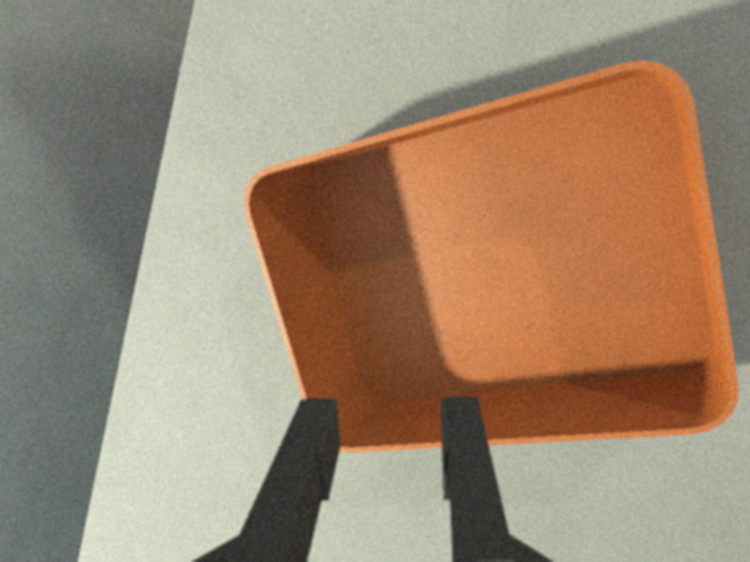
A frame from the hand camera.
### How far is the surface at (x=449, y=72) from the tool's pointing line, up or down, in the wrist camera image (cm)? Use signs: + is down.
-6.3

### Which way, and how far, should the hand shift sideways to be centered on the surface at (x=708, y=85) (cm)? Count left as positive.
-10.2

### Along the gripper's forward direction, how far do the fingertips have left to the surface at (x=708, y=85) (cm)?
10.9

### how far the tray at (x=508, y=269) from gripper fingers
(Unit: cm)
12.6

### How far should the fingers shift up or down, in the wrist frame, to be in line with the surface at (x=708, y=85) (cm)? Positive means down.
-6.1

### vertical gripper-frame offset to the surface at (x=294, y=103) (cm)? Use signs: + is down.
-4.9

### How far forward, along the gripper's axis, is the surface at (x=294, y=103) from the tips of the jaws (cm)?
15.9

